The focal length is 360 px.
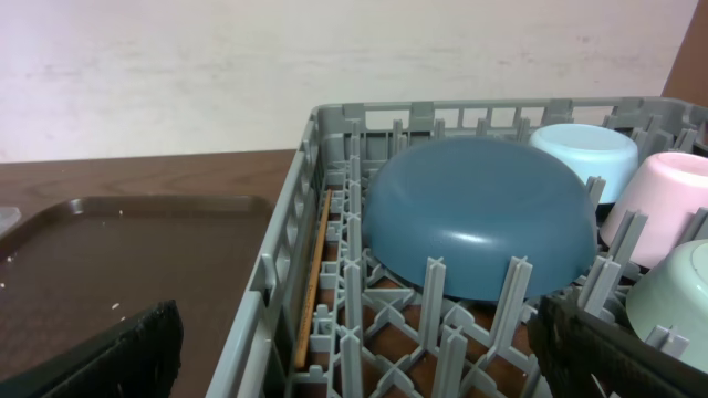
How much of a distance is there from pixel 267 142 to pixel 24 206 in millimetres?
345

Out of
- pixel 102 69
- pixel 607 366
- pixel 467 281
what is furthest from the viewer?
pixel 102 69

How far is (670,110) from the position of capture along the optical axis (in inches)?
18.42

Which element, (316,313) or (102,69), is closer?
(316,313)

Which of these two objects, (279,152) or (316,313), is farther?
(279,152)

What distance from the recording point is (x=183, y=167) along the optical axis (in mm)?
575

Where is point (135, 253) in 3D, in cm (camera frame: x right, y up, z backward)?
(-23.1, -6.1, -38.3)

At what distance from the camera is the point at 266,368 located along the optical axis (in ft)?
0.635

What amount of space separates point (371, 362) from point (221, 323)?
5.21 inches

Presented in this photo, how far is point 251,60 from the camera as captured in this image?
549 mm

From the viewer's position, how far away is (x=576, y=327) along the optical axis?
0.254 feet

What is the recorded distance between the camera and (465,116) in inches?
19.99

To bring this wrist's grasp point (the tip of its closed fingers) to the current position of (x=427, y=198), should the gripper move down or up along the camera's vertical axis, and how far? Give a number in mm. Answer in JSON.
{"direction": "up", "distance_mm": 34}

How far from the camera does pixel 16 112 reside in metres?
0.577

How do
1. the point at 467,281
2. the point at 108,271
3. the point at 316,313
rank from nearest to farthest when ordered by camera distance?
the point at 467,281, the point at 316,313, the point at 108,271

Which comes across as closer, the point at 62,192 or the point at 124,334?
the point at 124,334

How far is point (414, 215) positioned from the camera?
0.889 ft

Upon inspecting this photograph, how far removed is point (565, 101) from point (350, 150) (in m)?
0.301

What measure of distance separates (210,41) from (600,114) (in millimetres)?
577

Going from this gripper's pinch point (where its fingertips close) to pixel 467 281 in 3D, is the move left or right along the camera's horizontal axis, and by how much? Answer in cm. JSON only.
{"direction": "right", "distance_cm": 8.1}

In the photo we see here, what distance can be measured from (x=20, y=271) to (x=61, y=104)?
0.333 meters

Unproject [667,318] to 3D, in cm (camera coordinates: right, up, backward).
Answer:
(19.2, -7.4, -21.5)

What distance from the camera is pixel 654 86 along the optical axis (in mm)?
590

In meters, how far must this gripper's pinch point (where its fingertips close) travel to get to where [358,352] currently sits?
0.103

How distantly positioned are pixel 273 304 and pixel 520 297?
0.159 m

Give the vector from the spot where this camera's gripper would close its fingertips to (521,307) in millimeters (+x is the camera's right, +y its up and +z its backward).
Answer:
(114, -39, -143)

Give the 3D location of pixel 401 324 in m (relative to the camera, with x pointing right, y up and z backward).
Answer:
(0.039, -0.099, -0.278)
